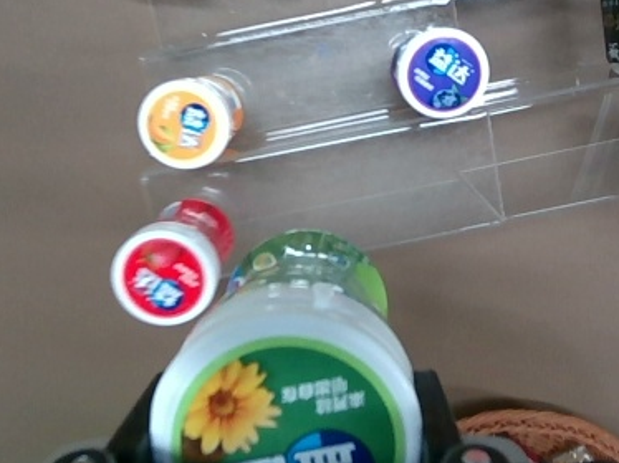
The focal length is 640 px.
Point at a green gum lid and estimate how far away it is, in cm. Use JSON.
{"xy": [293, 427], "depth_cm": 12.5}
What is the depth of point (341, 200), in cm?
57.4
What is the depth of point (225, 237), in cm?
40.3
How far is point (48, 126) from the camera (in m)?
0.56
